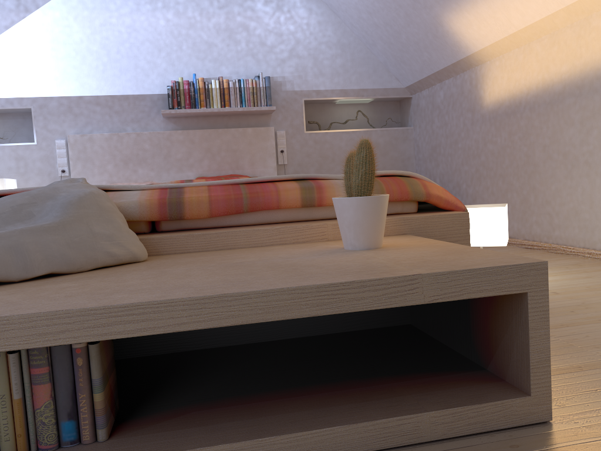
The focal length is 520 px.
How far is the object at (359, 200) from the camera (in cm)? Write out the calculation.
Opposite edges: (351, 150), (374, 249)
Real size ≈ 25.6 cm
Size in the image = √((374 − 351)² + (249 − 150)²) = 102 px
Distance from the camera = focal length × real size ÷ size in the image = 520 × 25.6 ÷ 102 = 130.5 cm
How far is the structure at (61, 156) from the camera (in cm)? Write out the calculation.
Opposite edges: (58, 139), (62, 179)
Real size ≈ 31.9 cm
Size in the image = √((62 − 58)² + (179 − 139)²) = 40 px
Distance from the camera = focal length × real size ÷ size in the image = 520 × 31.9 ÷ 40 = 414.7 cm
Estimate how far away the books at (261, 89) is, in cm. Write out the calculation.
Opposite edges: (260, 72), (263, 106)
Real size ≈ 28.6 cm
Size in the image = √((263 − 260)² + (106 − 72)²) = 34 px
Distance from the camera = focal length × real size ÷ size in the image = 520 × 28.6 ÷ 34 = 437.4 cm
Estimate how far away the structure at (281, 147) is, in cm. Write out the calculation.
Opposite edges: (280, 130), (283, 164)
Real size ≈ 29.2 cm
Size in the image = √((283 − 280)² + (164 − 130)²) = 34 px
Distance from the camera = focal length × real size ÷ size in the image = 520 × 29.2 ÷ 34 = 446.6 cm
